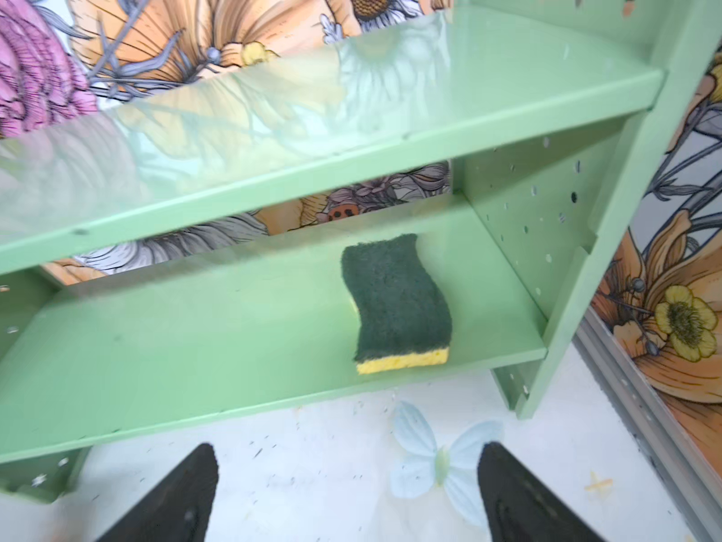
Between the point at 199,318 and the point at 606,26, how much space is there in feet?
1.07

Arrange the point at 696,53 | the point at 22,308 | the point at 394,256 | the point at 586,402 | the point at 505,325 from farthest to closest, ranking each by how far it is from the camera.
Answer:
the point at 22,308 → the point at 586,402 → the point at 394,256 → the point at 505,325 → the point at 696,53

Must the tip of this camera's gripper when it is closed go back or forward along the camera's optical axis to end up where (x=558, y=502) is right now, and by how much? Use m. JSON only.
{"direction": "back", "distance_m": 0.024}

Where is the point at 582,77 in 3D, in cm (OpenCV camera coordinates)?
(8.4, -6.9, 12.3)

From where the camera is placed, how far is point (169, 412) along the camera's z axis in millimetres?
219

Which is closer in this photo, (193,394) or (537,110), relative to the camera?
(537,110)

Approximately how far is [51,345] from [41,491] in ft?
0.47

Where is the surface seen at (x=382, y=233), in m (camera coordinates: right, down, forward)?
(0.022, -0.034, 0.318)

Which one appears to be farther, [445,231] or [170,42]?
[170,42]

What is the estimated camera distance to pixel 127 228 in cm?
12.0

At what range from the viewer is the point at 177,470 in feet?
0.25

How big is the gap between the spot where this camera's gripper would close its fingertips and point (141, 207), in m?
0.12

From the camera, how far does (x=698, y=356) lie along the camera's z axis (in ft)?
0.93

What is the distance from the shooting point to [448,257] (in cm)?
27.8

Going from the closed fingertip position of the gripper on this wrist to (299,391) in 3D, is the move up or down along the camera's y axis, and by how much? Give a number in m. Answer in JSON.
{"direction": "down", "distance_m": 0.027}

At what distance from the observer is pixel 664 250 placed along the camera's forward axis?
307 millimetres

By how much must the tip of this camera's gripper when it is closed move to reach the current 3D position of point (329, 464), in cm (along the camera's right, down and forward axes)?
(-2.6, 12.5, 20.1)

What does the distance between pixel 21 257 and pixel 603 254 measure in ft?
0.86

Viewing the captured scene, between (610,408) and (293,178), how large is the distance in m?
0.35

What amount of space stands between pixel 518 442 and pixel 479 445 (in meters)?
0.03

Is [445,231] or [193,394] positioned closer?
[193,394]

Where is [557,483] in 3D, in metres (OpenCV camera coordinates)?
(0.166, 0.168, 0.256)

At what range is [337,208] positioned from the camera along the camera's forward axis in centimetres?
48.1

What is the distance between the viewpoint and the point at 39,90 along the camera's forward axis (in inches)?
13.56

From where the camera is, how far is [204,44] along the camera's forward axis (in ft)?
1.10

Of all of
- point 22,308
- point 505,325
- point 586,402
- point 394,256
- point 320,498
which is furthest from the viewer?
point 22,308

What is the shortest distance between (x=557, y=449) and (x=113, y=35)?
1.916 feet
